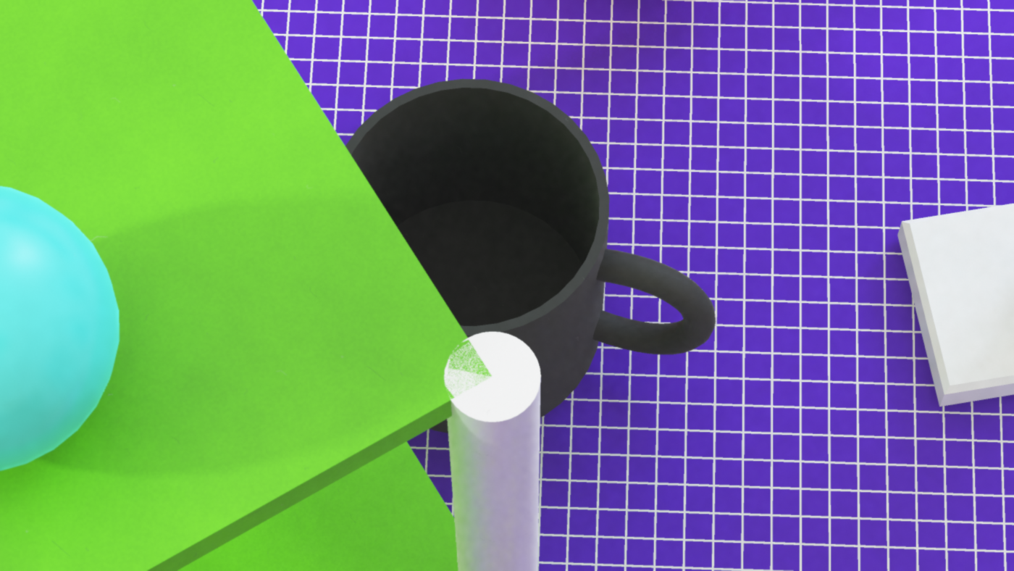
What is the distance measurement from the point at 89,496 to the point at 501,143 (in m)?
0.343

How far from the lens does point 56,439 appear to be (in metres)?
0.551

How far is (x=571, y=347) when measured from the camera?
0.877 m

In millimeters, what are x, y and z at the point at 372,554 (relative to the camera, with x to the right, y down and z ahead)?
(-34, 69, 727)

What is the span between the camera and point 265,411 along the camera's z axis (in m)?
0.580

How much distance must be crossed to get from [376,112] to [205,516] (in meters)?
0.304

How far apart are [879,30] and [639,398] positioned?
15.8 centimetres

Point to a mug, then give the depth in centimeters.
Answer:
(517,226), 93.4 centimeters

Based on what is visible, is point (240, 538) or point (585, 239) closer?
point (240, 538)

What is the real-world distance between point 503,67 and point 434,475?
14.7 cm

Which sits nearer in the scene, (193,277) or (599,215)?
(193,277)

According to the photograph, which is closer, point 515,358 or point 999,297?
point 515,358

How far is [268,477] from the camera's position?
575mm

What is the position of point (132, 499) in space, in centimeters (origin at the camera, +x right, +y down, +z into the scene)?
(-7.6, 4.3, 57.3)

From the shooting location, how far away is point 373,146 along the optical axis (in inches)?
34.17

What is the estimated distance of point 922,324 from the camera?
3.010 feet

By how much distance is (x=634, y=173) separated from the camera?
946 mm

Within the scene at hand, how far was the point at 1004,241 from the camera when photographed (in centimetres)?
91.9
